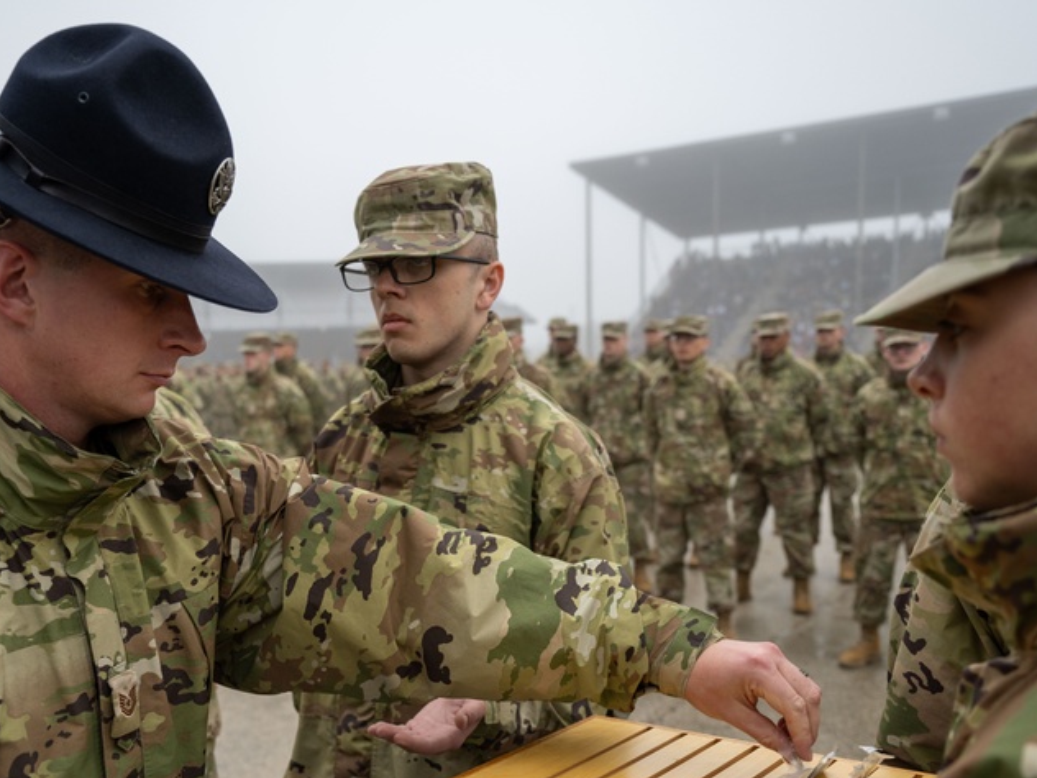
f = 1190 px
Query: How far back from the lens is the patrol cap seen at (424, 210)? Roughly is fine.
Result: 1.4m.
Query: the black campaign hat seen at (100, 155) vs the eyeglasses seen at (399, 270), which is further away
Result: The eyeglasses.
Query: How big is the eyeglasses seen at (399, 270) along its longest side? Roughly is fine.
Result: 0.2m.
